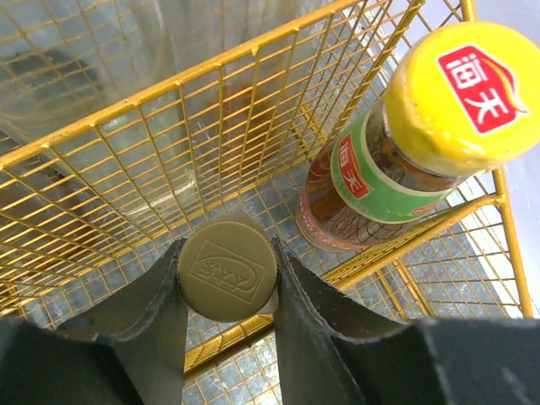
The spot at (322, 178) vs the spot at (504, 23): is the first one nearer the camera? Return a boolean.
True

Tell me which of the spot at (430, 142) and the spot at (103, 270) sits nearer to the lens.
spot at (430, 142)

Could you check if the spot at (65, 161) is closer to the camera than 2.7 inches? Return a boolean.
False

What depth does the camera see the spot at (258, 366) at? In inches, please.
11.1

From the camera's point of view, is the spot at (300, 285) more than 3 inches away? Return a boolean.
True

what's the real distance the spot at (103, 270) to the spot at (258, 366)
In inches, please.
5.2

